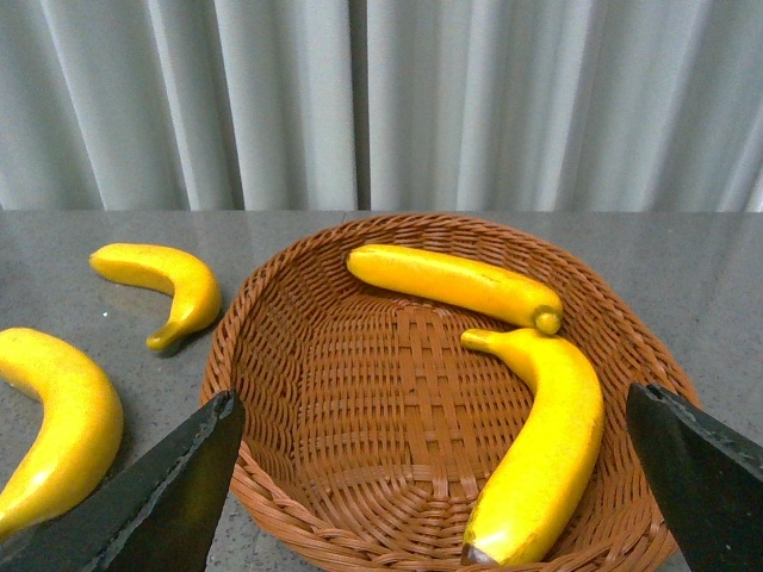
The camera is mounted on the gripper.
What's the along-axis gap between the gripper tips and the brown wicker basket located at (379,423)? Reply in plain English. -> Looks like 0.139 m.
Where is the curved banana located at (73,452) left-right relative to the gripper fingers, and how far? Reply in plain English. -> About 0.170 m to the left.
how far forward along the gripper's axis is the curved banana located at (73,452) relative to the finger tips
Reply in plain English. -> Roughly 0.095 m ahead of the tips.
